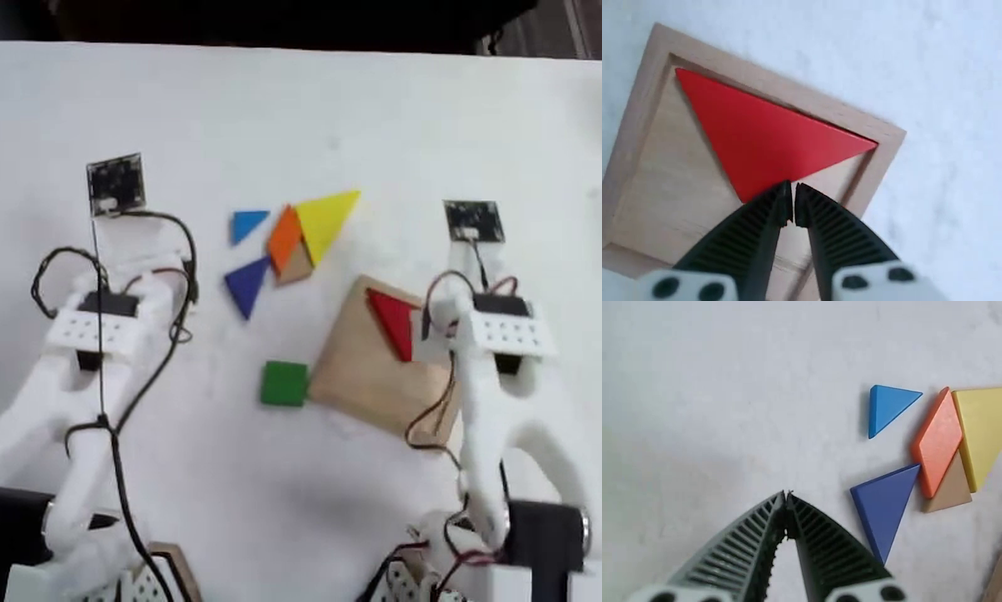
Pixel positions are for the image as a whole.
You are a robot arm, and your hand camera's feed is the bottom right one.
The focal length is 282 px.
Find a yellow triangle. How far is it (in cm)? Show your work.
Position in the image: (980, 432)
Edges: (976, 389), (984, 480)
Span in pixels = √((984 - 976)² + (480 - 389)²) = 91 px
Real span ≈ 6.0 cm
Distance from the camera = focal length · real span / span in pixels = 282 · 6.0 / 91 = 18.6 cm
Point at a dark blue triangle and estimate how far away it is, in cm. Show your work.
Position in the image: (886, 504)
Edges: (852, 496), (903, 514)
Span in pixels = √((903 - 852)² + (514 - 496)²) = 54 px
Real span ≈ 3.1 cm
Distance from the camera = focal length · real span / span in pixels = 282 · 3.1 / 54 = 16.2 cm
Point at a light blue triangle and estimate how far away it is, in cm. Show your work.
Position in the image: (889, 408)
Edges: (871, 387), (897, 417)
Span in pixels = √((897 - 871)² + (417 - 387)²) = 40 px
Real span ≈ 2.4 cm
Distance from the camera = focal length · real span / span in pixels = 282 · 2.4 / 40 = 16.9 cm
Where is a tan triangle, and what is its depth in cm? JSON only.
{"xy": [951, 490], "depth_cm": 17.4}
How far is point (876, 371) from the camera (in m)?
0.186
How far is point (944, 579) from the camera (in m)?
0.172
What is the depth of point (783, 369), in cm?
17.4
